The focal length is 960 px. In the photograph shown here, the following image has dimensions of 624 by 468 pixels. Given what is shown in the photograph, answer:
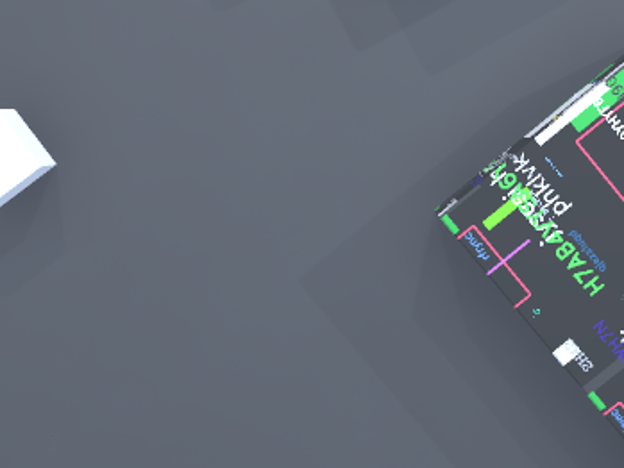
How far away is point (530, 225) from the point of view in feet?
1.41

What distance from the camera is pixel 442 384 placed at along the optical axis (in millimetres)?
474

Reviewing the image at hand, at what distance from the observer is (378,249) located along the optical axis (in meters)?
0.47

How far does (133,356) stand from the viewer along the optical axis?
481 millimetres

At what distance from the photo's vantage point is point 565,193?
0.43 m

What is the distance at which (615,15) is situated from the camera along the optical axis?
0.45 metres

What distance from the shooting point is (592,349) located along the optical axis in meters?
0.43

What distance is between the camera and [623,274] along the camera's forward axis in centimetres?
43.1
